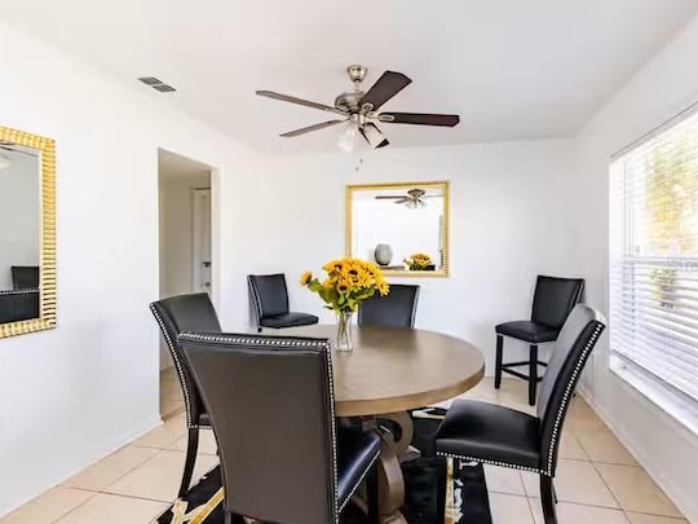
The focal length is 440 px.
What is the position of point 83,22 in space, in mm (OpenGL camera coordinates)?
(-1255, 1132, -2116)

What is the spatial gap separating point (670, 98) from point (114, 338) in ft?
11.3

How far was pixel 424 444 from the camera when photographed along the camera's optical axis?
9.05 ft

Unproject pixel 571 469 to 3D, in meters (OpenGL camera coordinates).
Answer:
(1.26, -1.17, -2.41)

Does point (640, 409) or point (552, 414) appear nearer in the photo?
point (552, 414)

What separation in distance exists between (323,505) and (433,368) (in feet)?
2.37

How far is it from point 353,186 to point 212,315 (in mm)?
2491

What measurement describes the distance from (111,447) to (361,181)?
3.18 metres

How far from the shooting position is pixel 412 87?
9.25ft

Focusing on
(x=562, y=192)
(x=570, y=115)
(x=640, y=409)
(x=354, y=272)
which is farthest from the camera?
(x=562, y=192)

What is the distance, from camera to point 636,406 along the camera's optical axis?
99.0 inches

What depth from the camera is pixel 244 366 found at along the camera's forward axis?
1291mm

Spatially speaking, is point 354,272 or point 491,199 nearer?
point 354,272

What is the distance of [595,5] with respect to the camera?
6.11ft

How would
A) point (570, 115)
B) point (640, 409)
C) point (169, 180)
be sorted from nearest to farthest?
point (640, 409), point (570, 115), point (169, 180)

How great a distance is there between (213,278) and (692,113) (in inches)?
143

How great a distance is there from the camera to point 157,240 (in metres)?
3.21

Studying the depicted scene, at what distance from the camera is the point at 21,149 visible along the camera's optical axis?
88.6 inches

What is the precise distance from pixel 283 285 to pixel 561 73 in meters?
3.20

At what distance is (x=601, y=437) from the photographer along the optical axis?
9.24 ft

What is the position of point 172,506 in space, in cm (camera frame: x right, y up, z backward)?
(-84, -117, -211)

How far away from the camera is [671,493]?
6.80ft

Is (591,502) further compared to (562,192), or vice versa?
(562,192)
